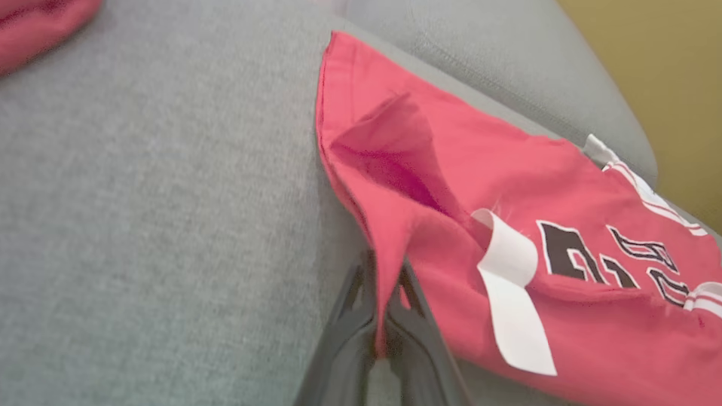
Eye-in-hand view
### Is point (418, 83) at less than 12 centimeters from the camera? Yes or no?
No.

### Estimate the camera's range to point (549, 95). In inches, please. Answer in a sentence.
The distance between the lens and point (549, 95) is 21 inches.

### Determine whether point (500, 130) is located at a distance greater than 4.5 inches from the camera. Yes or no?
Yes.

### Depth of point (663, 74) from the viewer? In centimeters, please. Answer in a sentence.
Looking through the camera, point (663, 74) is about 74 centimeters away.

